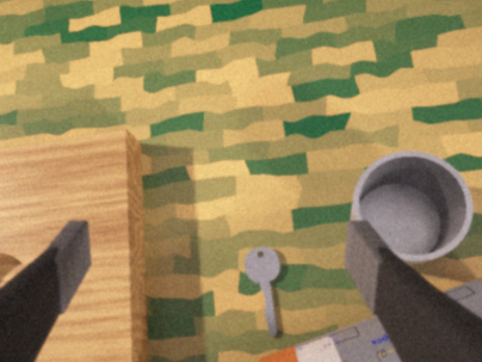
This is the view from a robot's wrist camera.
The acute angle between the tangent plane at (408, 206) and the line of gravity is 90 deg.
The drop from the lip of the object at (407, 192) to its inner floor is 49 mm.
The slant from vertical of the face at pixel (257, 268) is 90 deg.
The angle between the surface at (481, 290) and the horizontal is 58 deg.
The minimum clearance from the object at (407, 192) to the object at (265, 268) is 47 mm.
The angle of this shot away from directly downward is 18 deg.
